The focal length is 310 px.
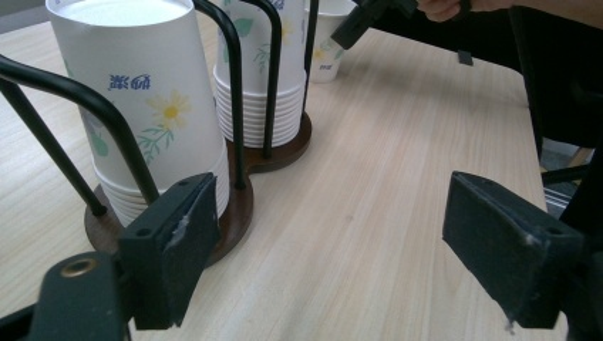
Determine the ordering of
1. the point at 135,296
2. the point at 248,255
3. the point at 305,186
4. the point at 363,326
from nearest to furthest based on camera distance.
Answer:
the point at 135,296 → the point at 363,326 → the point at 248,255 → the point at 305,186

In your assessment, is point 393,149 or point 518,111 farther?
point 518,111

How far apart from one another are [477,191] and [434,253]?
155 millimetres

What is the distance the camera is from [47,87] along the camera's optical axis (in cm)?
9.5

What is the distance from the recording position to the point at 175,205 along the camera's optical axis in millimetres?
75

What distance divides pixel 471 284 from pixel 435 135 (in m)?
0.165

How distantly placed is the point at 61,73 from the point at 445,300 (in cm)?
40.7

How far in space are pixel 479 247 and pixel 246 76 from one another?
0.176 metres

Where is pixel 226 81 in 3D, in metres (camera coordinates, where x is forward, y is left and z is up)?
(0.219, 0.053, 0.063)

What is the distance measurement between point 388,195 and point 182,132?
173mm

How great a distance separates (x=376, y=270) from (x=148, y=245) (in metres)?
0.172

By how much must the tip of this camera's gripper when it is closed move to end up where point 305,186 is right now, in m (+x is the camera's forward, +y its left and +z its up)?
(0.135, 0.007, -0.006)

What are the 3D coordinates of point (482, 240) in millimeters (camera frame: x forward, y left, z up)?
(80, -47, -18)

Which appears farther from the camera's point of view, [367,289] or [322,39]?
[322,39]

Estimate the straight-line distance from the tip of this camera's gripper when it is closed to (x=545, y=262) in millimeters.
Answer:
66

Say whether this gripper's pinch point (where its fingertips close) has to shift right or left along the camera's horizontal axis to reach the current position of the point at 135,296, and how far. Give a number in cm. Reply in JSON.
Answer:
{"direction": "left", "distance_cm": 4.5}

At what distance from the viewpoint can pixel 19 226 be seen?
19.4 cm

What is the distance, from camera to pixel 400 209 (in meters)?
0.245

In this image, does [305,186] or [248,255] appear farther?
[305,186]

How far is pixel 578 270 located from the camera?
6.4 cm

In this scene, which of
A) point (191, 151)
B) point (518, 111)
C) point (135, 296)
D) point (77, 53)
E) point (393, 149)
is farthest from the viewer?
point (518, 111)

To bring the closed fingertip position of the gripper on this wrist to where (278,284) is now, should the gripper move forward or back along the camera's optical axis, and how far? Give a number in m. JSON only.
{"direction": "forward", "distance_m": 0.076}

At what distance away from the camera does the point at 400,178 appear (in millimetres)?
270

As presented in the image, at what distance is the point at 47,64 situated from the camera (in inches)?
12.76

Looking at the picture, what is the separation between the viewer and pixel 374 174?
269 millimetres

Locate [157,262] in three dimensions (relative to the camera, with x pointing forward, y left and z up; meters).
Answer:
(0.063, 0.030, -0.019)

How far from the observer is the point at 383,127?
32.1 cm
